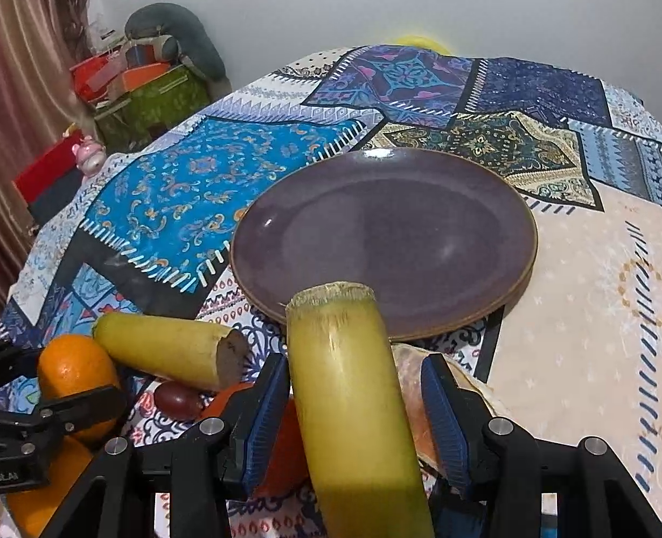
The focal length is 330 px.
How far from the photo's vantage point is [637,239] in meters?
0.17

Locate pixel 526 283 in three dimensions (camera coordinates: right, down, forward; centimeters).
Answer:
(11.1, 0.7, 16.6)

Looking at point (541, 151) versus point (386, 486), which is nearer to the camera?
point (386, 486)

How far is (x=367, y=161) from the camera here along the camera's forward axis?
0.27 m

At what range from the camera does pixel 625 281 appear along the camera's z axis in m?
0.15

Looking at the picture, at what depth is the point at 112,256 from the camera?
0.834 feet

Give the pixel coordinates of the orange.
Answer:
[73, 369]

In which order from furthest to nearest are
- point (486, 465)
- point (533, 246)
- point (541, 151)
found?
point (541, 151), point (533, 246), point (486, 465)

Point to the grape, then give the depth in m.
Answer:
(176, 397), 0.148 m

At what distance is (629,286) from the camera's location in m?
0.15

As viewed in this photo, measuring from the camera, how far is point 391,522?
0.08 m

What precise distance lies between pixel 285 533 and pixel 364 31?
139.0 cm

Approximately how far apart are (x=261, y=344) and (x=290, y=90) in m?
0.40

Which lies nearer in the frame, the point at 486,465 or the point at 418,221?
the point at 486,465

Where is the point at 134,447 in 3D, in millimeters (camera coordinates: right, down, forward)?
(-51, 44, 65)

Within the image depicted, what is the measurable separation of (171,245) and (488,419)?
0.834ft

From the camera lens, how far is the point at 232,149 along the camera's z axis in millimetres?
340

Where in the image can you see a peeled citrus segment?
(413, 410)

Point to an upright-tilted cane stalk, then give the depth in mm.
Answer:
[357,432], 90 mm

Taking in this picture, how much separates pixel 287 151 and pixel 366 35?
106.8 centimetres

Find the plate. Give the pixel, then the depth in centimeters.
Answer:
[417, 217], 21.9 centimeters

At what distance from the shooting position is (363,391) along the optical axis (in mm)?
96
